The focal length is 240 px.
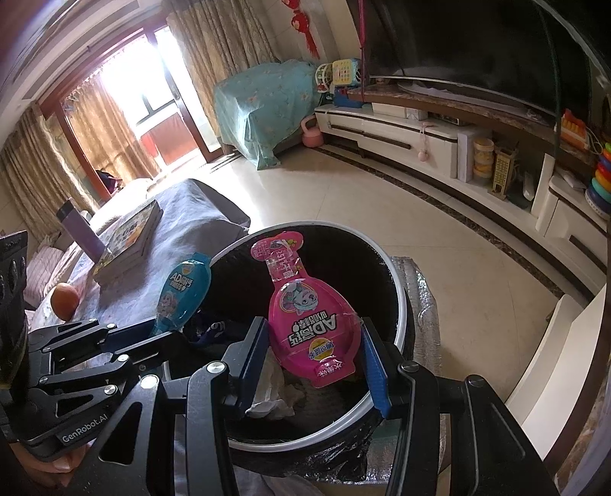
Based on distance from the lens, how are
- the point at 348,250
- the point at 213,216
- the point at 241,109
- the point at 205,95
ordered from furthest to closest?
the point at 205,95
the point at 241,109
the point at 213,216
the point at 348,250

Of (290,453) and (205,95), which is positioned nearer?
(290,453)

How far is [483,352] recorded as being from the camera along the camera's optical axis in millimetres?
481

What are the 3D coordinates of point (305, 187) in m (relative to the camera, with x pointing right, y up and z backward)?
(-0.028, 0.430, -1.293)

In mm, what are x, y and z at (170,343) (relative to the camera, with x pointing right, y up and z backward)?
(-82, -47, -116)

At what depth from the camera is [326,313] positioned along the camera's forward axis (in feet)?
0.33

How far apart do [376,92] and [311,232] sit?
3.710 ft

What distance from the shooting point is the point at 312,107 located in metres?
1.46

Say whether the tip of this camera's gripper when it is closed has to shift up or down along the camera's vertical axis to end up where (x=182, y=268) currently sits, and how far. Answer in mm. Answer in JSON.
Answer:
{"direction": "up", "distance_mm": 33}

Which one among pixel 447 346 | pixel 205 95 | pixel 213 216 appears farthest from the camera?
pixel 205 95

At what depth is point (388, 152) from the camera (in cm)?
108.7

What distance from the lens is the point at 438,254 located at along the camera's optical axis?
74.0cm

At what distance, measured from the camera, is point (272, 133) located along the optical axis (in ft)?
4.91

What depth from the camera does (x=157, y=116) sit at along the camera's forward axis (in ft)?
7.99

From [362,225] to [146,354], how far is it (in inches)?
36.39

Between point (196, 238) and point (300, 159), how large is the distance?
1.45 meters

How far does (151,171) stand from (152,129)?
662 millimetres

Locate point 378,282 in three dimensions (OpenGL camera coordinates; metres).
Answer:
(0.052, -0.015, -0.175)

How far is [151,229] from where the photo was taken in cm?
38.3

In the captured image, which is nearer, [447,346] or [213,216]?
[213,216]

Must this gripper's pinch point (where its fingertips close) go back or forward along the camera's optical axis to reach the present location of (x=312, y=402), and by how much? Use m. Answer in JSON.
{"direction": "forward", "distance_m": 0.055}

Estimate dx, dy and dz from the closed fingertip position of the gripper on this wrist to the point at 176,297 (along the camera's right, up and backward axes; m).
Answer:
(-0.085, 0.015, -0.001)

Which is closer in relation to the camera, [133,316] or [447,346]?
[133,316]

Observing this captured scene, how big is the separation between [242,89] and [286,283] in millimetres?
2065

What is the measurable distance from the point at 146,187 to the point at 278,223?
1.54 m

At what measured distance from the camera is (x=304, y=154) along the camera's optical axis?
1621mm

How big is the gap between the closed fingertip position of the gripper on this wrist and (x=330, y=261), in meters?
0.10
